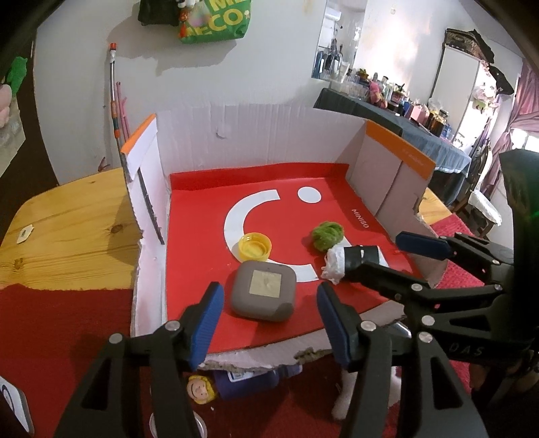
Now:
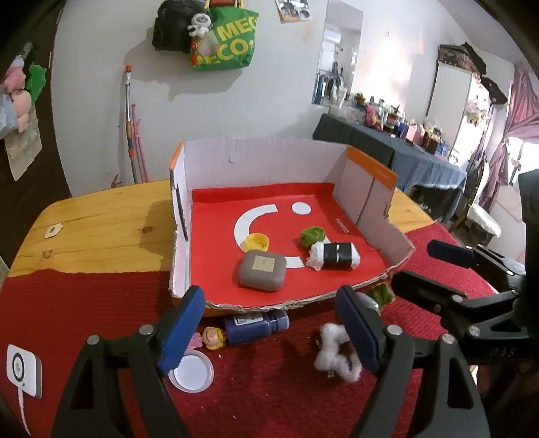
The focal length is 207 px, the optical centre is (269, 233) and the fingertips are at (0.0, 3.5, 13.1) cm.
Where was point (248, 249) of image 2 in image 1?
[243, 257]
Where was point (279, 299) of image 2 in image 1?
[289, 332]
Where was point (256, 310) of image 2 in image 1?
[258, 368]
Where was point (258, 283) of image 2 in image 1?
[259, 313]
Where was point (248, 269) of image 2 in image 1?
[244, 293]
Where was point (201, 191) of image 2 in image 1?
[181, 176]
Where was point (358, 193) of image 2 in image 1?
[379, 178]
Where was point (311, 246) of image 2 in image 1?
[327, 251]
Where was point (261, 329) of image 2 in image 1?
[265, 379]
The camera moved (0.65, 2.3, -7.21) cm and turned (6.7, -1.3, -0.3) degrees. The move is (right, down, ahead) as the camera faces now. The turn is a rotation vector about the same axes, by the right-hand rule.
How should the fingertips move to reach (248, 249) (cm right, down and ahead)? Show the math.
Same point in image 1: (243, 257)
Lens distortion: small
Corrected for the turn = (243, 257) rotated by (-6.7, 1.3, 0.3) degrees = (247, 282)
Shift in y = 282 - 249 = 33 px
Pixels from centre = 282 - 233 = 49 px
Depth = (focal length * move down - pixels from centre * move ahead) / shift = (207 * 2.3 - 49 * (-7.21)) / 33 = (476.1 - (-353.29)) / 33 = 829.39 / 33 = 25.1 cm
Right of the camera = (x - centre x) * depth / focal length = (248 - 269) * 25.1 / 207 = -2.5 cm
Down from the camera = (y - centre y) * depth / focal length = (249 - 233) * 25.1 / 207 = 1.9 cm
From the fingertips = (right, down, depth) - fingertips = (-2.5, 1.9, 25.1) - (0.0, 3.5, 13.1) = (-2.5, -1.6, 12.0) cm
Between the fingers? no
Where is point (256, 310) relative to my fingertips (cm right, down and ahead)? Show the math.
Same point in image 1: (258, 368)
Lens distortion: too large to triangulate
Depth: about 15.8 cm
Right of the camera: about -1.1 cm
Down from the camera: about 6.2 cm
From the fingertips = (right, down, depth) - fingertips = (-1.1, 6.2, 15.8) - (0.0, 3.5, 13.1) = (-1.1, 2.7, 2.7) cm
Between the fingers? no
